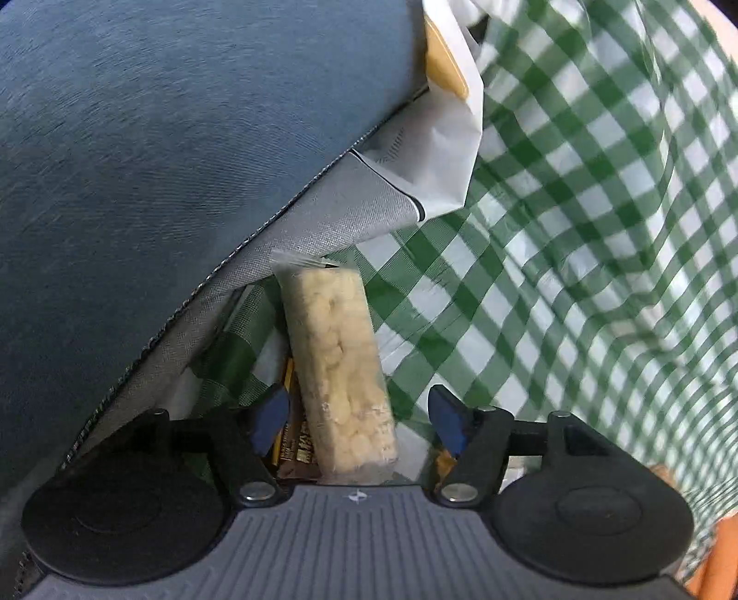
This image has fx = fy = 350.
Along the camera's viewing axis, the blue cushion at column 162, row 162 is 72 mm out.
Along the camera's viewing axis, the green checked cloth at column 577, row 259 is 353 mm out.
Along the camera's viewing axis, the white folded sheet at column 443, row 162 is 226 mm out.
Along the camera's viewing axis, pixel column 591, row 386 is 361 mm out.
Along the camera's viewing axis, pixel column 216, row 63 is 73 mm out.
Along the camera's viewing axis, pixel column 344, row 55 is 122 mm out.
